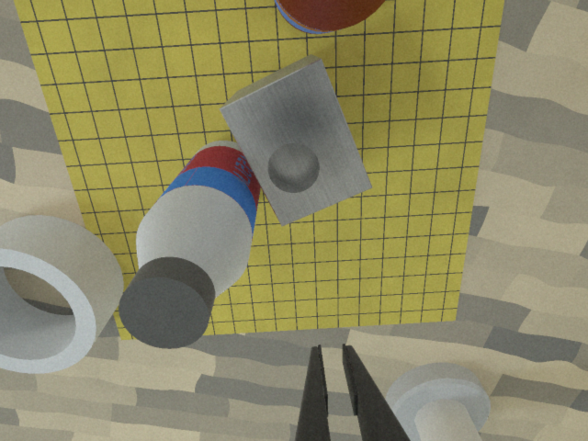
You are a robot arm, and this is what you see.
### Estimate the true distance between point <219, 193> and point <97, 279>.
about 0.144 m

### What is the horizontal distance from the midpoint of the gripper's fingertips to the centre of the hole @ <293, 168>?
about 0.032 m

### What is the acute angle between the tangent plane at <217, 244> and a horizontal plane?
about 68 degrees

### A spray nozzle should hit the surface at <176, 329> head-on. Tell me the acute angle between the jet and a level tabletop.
about 90 degrees

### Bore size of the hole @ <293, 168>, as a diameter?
about 0.025 m

